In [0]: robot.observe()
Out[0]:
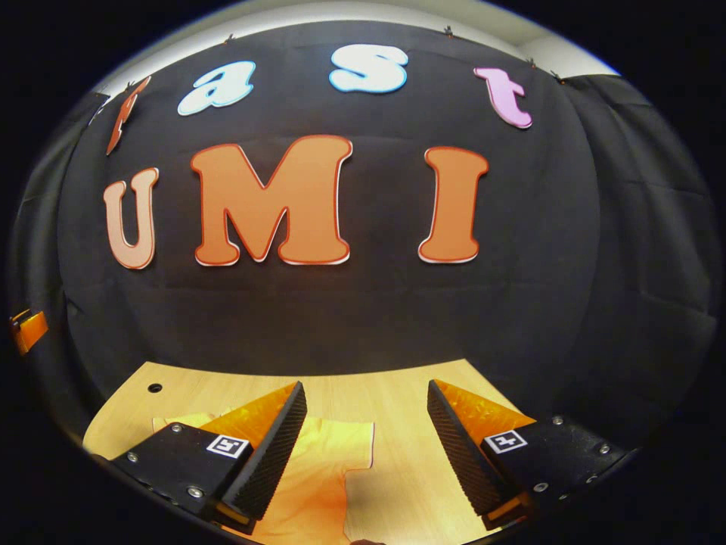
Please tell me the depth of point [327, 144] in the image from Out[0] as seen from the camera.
Depth: 44.2 centimeters.
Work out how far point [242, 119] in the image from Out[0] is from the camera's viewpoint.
39.9 centimeters.
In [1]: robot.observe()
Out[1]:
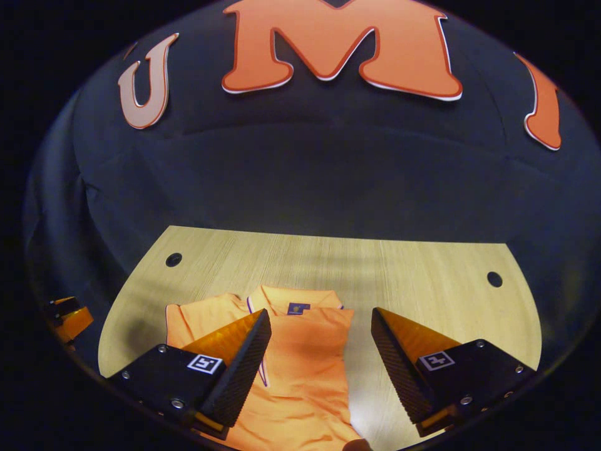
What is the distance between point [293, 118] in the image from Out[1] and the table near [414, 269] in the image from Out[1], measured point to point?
About 41.9 centimeters, straight-line.
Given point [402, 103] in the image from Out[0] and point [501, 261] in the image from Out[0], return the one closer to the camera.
Point [402, 103] in the image from Out[0] is in front.
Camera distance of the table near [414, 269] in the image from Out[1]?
It's 38.6 centimeters away.
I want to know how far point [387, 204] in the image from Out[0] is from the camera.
49.7 centimeters or so.
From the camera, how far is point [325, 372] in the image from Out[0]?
Close to 63.7 centimeters.
